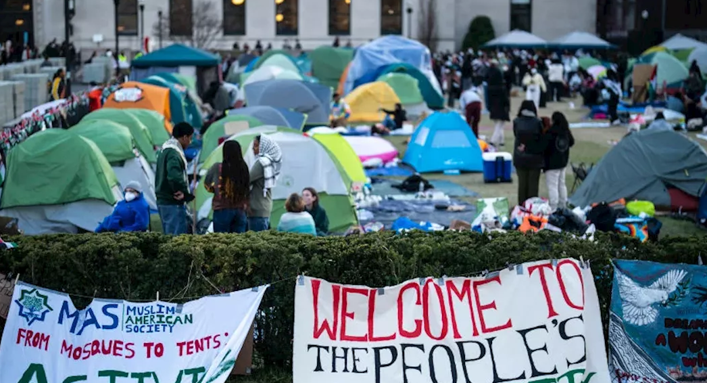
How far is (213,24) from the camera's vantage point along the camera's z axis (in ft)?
197

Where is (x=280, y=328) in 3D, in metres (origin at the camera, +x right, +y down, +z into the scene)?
(-0.53, 1.00, 7.90)

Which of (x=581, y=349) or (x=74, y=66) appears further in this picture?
(x=74, y=66)

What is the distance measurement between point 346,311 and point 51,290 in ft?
6.91

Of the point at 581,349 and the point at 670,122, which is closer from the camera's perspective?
the point at 581,349

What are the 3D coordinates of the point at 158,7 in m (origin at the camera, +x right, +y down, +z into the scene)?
(-11.12, -10.51, 62.10)

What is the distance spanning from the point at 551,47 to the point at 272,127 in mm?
37650

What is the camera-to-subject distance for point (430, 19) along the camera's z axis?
6251 cm

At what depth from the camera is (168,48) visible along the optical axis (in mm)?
34339

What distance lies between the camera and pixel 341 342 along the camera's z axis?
25.2 ft

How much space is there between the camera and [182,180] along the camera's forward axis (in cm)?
1218

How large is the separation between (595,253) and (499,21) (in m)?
59.0

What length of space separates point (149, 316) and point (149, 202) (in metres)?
8.79

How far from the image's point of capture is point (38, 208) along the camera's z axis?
1445 centimetres

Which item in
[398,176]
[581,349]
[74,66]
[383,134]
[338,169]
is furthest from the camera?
[74,66]

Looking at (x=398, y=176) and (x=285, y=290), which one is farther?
(x=398, y=176)

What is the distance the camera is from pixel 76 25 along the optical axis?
61700 millimetres

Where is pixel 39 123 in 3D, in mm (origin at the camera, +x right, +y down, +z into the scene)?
(-5038, -1090, 17517)

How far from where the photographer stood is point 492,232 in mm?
8674

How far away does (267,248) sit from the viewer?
25.7 ft

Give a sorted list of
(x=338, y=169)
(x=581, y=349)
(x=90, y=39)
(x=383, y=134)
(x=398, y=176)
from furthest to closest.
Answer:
(x=90, y=39), (x=383, y=134), (x=398, y=176), (x=338, y=169), (x=581, y=349)

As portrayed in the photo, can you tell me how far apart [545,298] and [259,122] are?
12.7 m

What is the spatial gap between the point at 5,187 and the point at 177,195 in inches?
128
